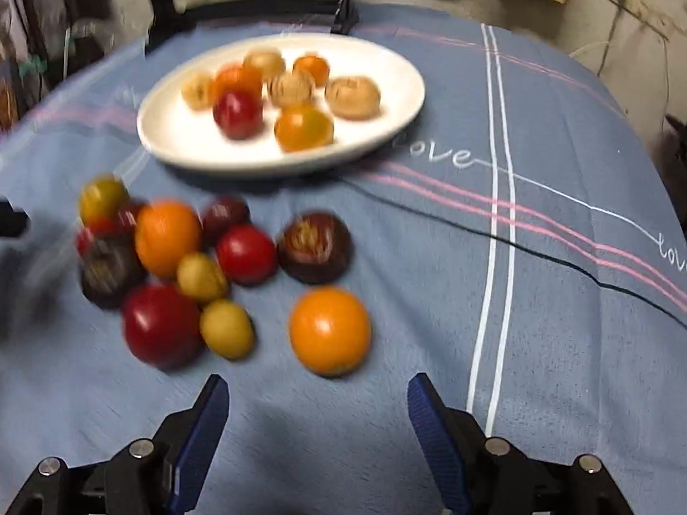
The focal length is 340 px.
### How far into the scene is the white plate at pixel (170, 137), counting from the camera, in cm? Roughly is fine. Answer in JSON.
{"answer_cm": 25}

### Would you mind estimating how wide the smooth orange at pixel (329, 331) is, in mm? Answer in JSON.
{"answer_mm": 37}

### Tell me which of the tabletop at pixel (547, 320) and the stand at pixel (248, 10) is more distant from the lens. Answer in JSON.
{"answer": "stand"}

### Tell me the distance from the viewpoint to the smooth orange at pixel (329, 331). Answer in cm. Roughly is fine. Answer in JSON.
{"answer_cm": 14}

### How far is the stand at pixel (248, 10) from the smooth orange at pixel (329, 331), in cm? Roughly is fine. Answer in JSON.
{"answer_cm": 57}

